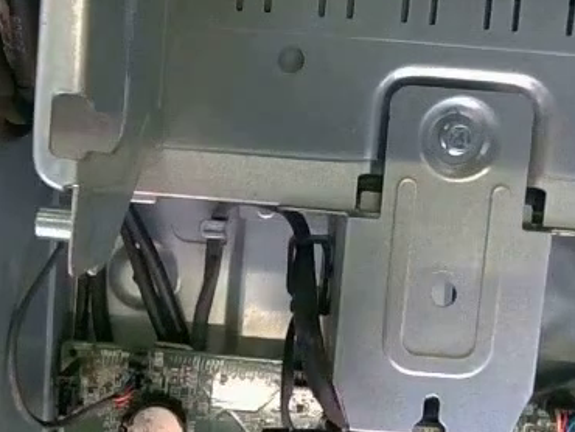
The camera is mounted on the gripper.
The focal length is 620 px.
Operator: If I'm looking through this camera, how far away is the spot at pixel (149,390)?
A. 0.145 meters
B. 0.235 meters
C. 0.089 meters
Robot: B
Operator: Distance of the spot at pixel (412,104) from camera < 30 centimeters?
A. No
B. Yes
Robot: B
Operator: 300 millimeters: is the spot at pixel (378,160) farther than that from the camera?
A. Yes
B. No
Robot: B
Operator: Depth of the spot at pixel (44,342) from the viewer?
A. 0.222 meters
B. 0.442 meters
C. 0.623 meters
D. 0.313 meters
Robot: A
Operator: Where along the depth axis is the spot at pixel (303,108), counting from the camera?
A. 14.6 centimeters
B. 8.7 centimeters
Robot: A
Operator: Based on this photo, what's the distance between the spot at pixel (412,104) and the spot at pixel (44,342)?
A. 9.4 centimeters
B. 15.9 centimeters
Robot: B
